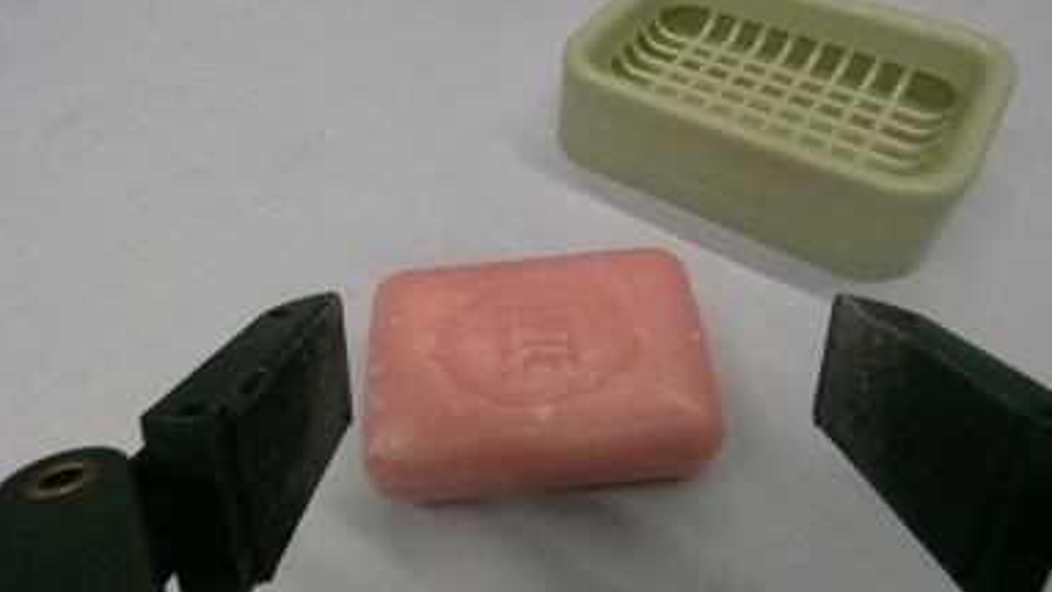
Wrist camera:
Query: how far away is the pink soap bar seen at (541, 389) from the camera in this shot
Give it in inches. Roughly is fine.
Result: 5 inches.
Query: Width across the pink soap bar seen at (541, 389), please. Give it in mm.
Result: 53 millimeters.
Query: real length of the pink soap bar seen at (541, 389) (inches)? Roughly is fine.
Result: 3 inches.
